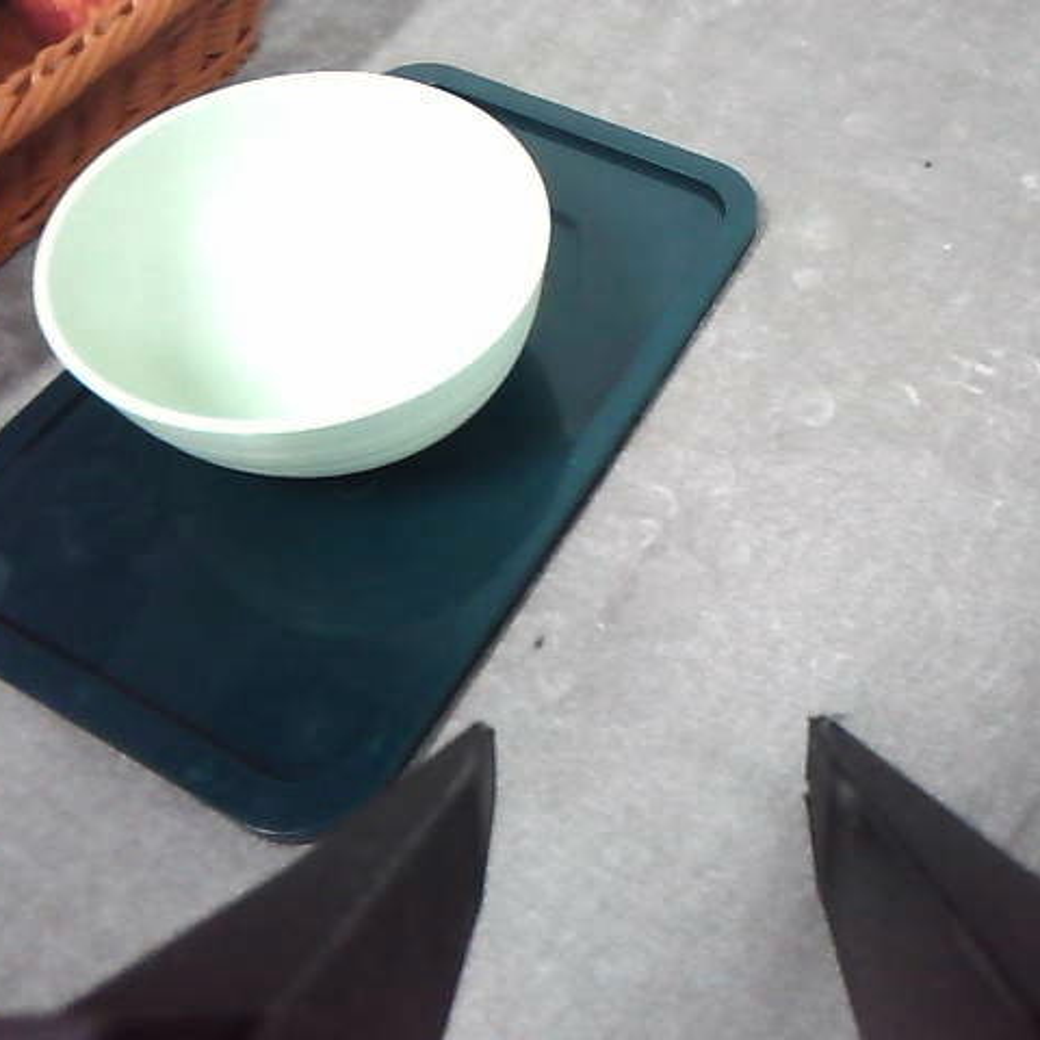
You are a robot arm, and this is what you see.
true width of the bowl ... 0.124 metres.
3D dist the bowl near (289, 276) to the tray near (269, 638) ... 0.116 metres.
camera depth of the tray near (269, 638) ... 0.266 metres.
